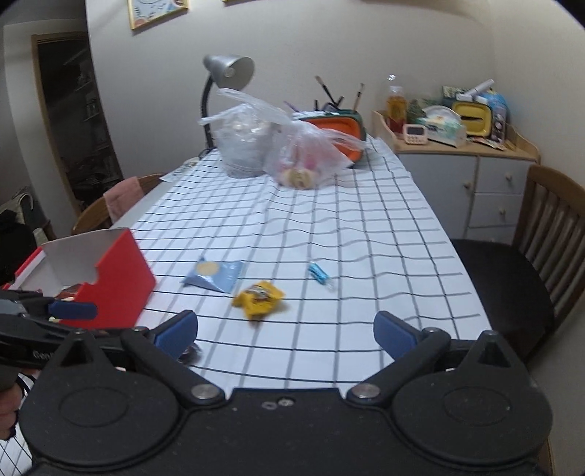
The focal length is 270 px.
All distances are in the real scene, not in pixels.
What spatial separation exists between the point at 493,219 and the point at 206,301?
983mm

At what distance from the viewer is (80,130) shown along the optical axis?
8.113ft

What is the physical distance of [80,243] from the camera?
38.1 centimetres

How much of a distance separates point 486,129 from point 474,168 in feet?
0.772

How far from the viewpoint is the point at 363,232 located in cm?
44.1

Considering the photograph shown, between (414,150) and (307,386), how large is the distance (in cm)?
73.3

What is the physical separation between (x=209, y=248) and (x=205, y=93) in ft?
2.239

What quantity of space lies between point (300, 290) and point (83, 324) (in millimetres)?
280

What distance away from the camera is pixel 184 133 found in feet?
3.553

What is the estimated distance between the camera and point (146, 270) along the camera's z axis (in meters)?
0.385

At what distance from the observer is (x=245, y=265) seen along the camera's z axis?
42.2 centimetres

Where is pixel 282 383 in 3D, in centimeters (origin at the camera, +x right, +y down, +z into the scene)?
(-0.5, 13.5, 25.1)

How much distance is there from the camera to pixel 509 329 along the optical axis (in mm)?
526

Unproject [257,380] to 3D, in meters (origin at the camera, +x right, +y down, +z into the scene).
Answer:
(-0.031, 0.136, 0.257)

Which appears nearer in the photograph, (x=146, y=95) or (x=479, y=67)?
(x=479, y=67)

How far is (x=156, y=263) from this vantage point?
46.3 cm

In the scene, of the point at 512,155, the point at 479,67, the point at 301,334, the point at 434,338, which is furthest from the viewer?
the point at 479,67

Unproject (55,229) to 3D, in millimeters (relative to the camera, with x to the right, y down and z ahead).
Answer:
(-1804, -154, 1540)

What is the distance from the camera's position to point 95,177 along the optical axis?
2.854m

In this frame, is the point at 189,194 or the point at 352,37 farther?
the point at 352,37

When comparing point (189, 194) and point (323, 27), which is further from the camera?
point (323, 27)

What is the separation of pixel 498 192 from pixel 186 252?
3.204ft

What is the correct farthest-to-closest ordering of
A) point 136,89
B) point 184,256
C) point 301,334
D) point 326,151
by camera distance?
1. point 136,89
2. point 326,151
3. point 184,256
4. point 301,334
